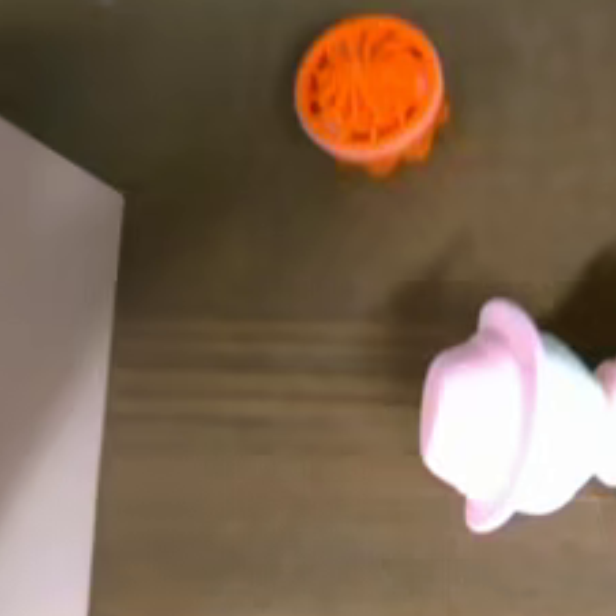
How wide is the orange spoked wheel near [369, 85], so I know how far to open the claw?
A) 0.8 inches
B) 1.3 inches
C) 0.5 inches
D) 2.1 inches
D) 2.1 inches
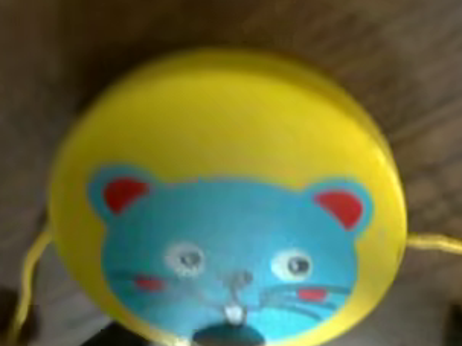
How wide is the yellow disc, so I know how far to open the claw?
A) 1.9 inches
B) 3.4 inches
A) 1.9 inches
